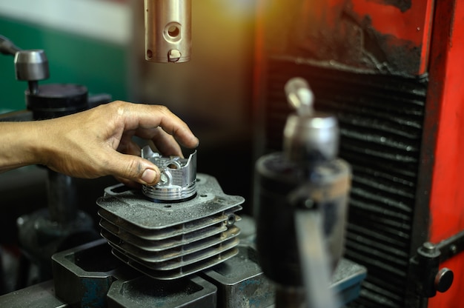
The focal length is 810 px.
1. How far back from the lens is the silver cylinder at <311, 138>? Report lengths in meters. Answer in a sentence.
The z-distance from the camera to the silver cylinder at <311, 138> is 0.659m.
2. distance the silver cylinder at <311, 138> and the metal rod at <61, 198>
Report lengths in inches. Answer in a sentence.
The metal rod at <61, 198> lies at a distance from the silver cylinder at <311, 138> of about 18.0in.
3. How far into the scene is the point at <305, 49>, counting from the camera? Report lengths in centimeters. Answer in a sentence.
The camera sees the point at <305, 49> at a depth of 113.4cm.
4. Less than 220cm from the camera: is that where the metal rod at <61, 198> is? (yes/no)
yes
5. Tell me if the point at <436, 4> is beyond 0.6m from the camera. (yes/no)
yes
